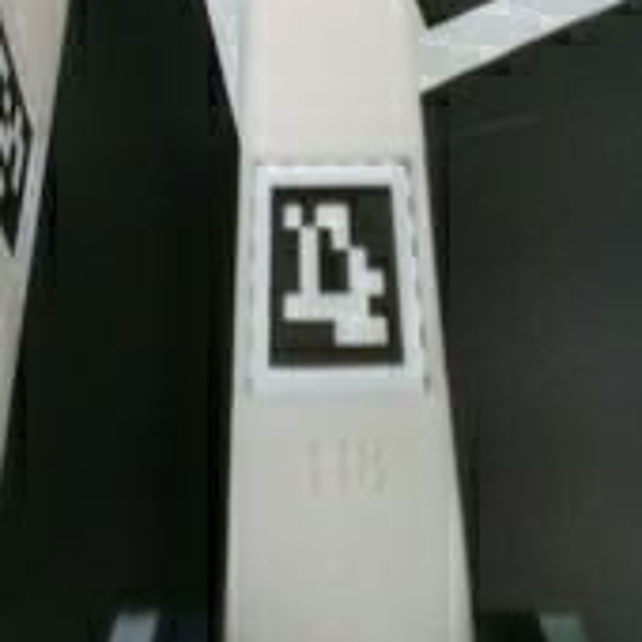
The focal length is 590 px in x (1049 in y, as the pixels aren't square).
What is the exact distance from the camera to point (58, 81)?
0.144 meters

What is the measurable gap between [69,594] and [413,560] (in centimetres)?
6.3

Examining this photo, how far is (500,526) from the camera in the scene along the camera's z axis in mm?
110

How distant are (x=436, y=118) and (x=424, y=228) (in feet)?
0.179

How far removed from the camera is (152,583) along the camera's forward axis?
0.104m

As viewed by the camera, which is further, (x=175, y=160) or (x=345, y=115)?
(x=175, y=160)

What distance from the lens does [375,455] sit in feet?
0.263

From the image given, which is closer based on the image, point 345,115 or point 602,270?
point 345,115

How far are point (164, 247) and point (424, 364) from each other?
6.6 cm

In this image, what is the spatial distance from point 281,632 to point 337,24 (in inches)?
2.56

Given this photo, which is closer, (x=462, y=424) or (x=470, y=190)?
(x=462, y=424)

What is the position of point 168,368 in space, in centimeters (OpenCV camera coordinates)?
(-3.1, 0.5, 11.9)

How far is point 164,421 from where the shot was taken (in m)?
0.115

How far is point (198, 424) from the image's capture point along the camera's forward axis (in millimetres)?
115

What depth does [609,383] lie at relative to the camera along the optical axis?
0.121m

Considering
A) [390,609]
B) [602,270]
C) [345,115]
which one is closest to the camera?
[390,609]

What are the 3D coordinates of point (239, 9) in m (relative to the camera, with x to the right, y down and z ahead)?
(-0.021, -0.045, 0.154)

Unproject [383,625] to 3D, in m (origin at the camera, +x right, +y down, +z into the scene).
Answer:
(0.008, 0.021, 0.072)

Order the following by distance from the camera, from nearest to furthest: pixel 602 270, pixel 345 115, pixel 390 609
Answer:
pixel 390 609
pixel 345 115
pixel 602 270

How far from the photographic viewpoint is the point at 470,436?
116mm

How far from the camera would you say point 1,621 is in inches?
3.97

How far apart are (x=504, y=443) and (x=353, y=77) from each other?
0.160ft

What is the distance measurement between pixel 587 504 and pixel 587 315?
2.5cm
